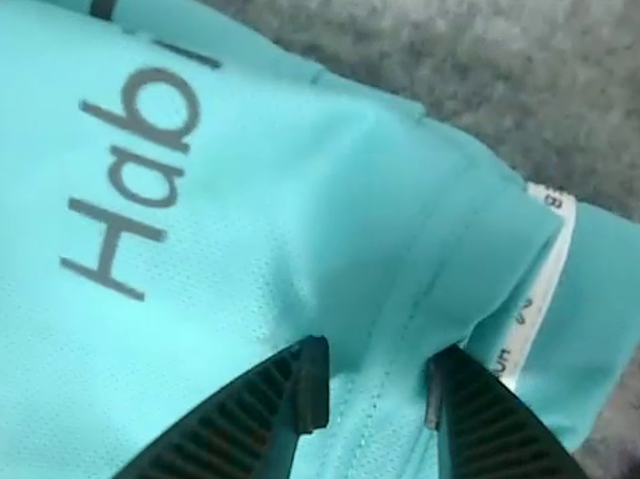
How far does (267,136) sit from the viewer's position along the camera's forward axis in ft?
0.39

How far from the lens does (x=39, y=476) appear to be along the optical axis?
0.493 ft

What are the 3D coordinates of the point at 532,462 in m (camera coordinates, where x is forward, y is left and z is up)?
(0.089, -0.032, -0.033)

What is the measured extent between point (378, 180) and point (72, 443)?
0.317 ft

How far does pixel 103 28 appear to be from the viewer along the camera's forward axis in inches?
4.57

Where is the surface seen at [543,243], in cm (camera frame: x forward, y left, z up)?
(11.7, -4.4, -0.1)

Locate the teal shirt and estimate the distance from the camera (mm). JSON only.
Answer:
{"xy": [132, 272], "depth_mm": 131}

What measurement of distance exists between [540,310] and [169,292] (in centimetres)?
7.9

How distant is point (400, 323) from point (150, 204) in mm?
57

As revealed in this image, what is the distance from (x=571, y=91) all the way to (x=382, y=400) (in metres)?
0.08

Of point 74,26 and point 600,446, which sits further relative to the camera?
point 600,446

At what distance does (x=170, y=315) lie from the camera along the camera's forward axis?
134mm

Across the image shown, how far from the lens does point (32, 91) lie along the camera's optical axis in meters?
0.12

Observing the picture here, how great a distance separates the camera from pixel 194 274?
0.13 metres

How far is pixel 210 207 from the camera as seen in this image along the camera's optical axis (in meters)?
0.12

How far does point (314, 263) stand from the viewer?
0.413 ft
